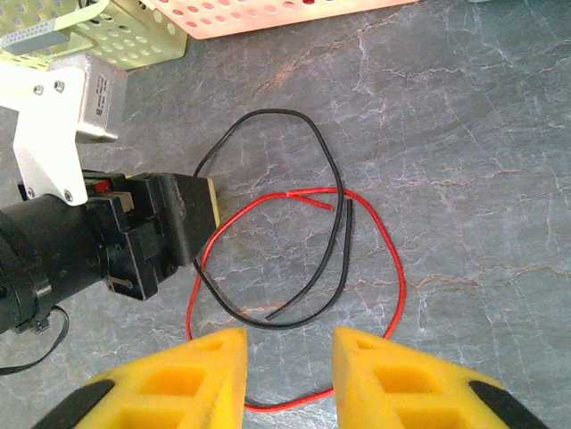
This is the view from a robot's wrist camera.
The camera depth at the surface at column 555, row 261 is 17 centimeters.
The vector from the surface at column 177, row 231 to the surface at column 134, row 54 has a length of 20 centimeters.
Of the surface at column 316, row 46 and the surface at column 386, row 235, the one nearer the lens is the surface at column 386, row 235.
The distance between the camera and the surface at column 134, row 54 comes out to 31 centimeters.
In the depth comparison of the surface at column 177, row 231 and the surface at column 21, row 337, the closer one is the surface at column 177, row 231.
